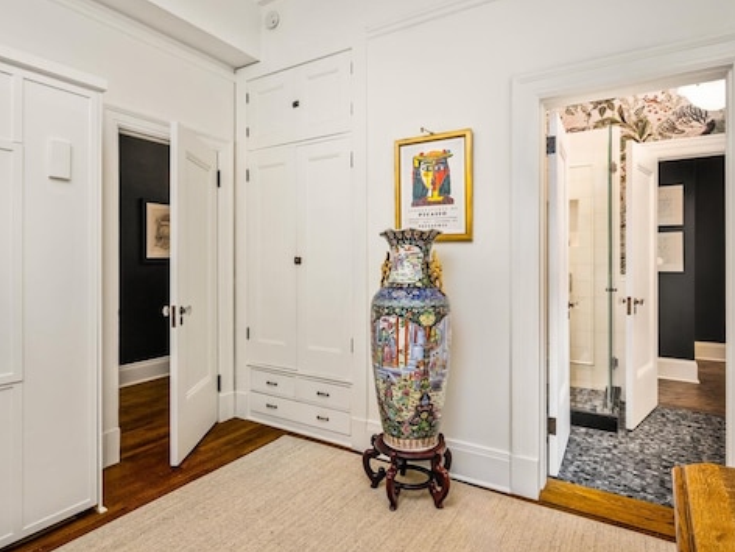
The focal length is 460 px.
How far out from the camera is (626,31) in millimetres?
2143

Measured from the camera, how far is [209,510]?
225 cm

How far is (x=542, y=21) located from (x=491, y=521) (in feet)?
8.10

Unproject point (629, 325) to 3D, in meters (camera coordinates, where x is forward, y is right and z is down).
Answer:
(3.43, 1.89, 0.35)

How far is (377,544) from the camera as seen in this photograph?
6.64 ft

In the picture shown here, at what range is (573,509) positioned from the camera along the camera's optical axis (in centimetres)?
234

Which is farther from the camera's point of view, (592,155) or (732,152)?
(592,155)

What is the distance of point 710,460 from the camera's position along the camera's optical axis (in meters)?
2.88

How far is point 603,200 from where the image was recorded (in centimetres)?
370

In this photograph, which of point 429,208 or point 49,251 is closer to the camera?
point 49,251

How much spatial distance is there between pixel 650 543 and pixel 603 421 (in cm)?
146

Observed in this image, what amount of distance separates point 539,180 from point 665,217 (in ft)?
12.2

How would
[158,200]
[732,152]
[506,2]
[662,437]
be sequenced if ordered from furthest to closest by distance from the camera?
[158,200] → [662,437] → [506,2] → [732,152]

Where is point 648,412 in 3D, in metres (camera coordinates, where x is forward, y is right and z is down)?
(3.77, 2.20, 1.06)

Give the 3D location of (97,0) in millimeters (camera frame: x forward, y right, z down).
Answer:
(2525, -1580, -1606)

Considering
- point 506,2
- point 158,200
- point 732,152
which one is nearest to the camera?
point 732,152

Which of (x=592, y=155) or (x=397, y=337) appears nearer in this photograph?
(x=397, y=337)

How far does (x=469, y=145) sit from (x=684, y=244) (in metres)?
4.13

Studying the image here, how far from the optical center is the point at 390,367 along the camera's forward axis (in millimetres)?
2296

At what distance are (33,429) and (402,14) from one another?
9.54 feet

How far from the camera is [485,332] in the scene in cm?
257

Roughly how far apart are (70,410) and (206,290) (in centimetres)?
121

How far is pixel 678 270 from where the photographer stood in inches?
207
